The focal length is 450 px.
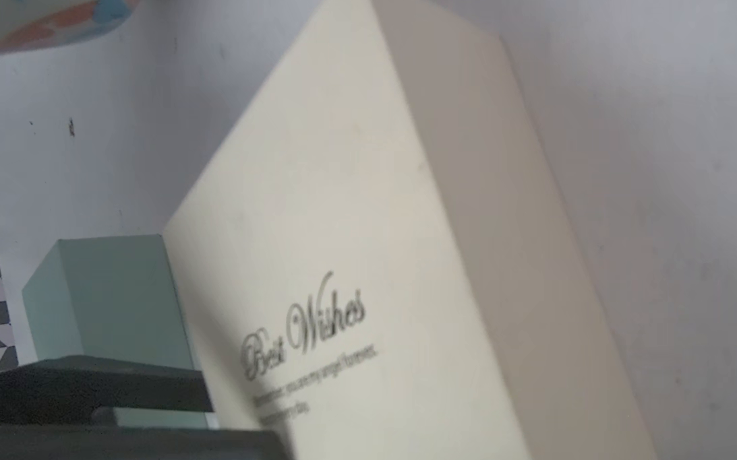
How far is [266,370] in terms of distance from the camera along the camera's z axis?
87 millimetres

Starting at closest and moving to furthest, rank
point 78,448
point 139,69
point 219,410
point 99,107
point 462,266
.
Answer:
1. point 462,266
2. point 78,448
3. point 219,410
4. point 139,69
5. point 99,107

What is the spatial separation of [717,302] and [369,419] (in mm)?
53

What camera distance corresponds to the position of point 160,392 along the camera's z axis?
0.13 metres

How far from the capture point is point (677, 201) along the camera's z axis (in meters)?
0.06

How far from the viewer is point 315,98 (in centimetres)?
7.4

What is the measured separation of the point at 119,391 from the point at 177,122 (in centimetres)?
9.1

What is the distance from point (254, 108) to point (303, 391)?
48 millimetres

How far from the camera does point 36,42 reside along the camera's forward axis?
155 millimetres

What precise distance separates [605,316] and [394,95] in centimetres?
4.7

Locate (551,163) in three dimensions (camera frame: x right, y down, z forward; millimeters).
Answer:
(31, -10, 76)

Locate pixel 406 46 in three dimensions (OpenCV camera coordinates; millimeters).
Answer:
(6, -23, 66)

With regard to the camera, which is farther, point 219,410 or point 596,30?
point 219,410

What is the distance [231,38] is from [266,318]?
92mm

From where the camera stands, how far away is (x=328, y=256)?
73 millimetres

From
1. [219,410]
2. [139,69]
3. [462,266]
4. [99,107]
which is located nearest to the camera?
[462,266]

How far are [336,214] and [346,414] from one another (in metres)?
0.03

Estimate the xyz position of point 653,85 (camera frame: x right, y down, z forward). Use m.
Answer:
(0.041, -0.019, 0.064)

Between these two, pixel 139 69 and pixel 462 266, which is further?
pixel 139 69

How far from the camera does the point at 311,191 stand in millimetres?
76

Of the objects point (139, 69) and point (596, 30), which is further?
point (139, 69)

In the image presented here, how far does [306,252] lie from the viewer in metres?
0.08

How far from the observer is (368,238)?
6.7 centimetres
